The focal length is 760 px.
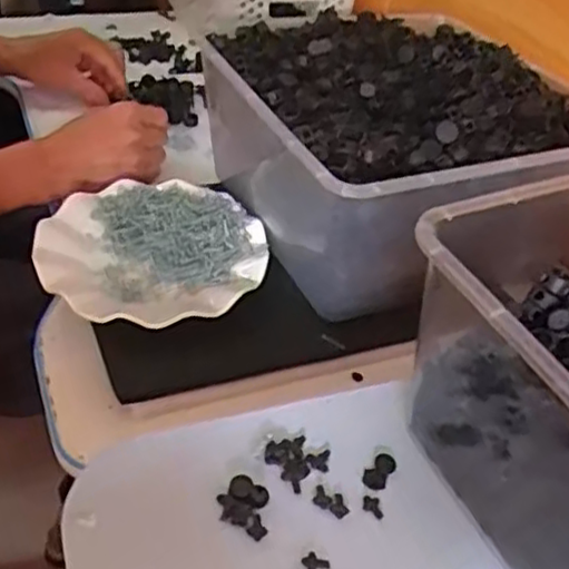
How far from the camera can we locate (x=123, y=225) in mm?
641

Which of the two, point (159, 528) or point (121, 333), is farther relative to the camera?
point (121, 333)

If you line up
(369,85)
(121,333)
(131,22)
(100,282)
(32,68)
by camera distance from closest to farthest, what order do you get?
(121,333) → (100,282) → (369,85) → (32,68) → (131,22)

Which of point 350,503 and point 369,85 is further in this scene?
point 369,85

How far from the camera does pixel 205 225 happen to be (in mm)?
646

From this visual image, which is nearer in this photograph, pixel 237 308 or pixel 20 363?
pixel 237 308

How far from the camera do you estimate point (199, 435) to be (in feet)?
1.406

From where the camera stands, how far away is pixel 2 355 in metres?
0.798

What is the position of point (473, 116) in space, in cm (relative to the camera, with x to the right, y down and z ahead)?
(14.5, -12.9, 57.8)

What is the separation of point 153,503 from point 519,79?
1.509 ft

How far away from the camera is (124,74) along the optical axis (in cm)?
89.5

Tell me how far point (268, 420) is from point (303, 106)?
0.832 feet

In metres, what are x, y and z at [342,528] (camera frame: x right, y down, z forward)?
(0.030, 0.127, 0.404)

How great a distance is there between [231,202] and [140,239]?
0.089m

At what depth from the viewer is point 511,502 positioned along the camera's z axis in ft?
1.248

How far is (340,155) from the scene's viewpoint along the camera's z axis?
53.4 cm

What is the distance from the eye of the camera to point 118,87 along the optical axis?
89.6 cm

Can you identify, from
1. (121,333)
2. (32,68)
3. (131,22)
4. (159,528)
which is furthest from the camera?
(131,22)

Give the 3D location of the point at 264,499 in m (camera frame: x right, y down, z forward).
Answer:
(-0.011, 0.113, 0.407)

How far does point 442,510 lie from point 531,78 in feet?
1.314

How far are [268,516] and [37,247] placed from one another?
1.004ft

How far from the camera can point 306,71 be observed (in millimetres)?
674

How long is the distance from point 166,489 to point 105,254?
27.0 centimetres
